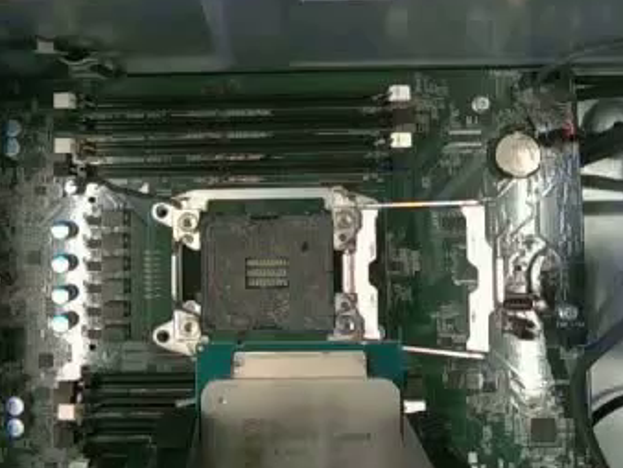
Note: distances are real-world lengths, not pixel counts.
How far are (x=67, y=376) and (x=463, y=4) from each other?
0.758ft

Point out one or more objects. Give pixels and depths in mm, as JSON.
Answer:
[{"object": "cpu cover", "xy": [478, 273], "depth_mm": 338}]

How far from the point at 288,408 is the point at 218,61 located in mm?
195

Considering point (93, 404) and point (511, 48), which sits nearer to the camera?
point (511, 48)

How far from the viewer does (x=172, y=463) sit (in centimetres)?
13.5

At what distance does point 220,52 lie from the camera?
30.3cm

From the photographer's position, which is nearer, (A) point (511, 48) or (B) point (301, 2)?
(B) point (301, 2)

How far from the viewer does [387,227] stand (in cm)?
33.5

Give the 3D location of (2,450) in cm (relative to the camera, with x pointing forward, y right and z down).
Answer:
(32.8, -13.9, 9.7)

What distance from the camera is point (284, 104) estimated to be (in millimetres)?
330

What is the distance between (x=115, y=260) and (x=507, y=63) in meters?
0.198

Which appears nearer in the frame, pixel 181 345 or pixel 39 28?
pixel 39 28

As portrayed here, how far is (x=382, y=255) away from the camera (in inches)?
13.20

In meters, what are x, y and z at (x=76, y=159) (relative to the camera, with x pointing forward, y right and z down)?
(0.317, -0.104, -0.033)

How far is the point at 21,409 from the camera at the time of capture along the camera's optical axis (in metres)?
0.320

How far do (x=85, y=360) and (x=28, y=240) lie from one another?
6.0 centimetres

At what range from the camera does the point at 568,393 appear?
13.45 inches

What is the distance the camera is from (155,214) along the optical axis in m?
0.329
